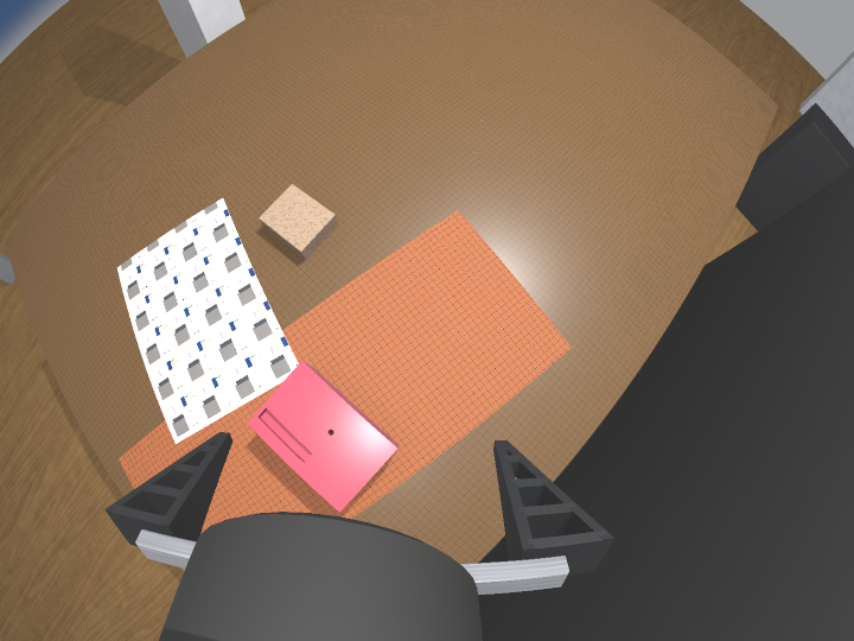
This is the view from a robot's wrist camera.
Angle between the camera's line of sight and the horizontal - 76 degrees
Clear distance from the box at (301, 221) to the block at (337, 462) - 0.147 meters
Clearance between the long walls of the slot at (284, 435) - 0.015 meters
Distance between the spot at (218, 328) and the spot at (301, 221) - 0.182 meters
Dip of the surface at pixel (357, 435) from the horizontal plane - 0 degrees
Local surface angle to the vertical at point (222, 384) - 90 degrees
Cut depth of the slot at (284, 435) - 0.009 meters
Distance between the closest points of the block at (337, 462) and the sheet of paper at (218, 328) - 0.010 meters
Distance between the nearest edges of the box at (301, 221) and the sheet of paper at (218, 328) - 0.039 meters
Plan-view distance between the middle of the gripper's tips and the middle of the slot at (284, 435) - 0.117 meters
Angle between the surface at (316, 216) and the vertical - 90 degrees
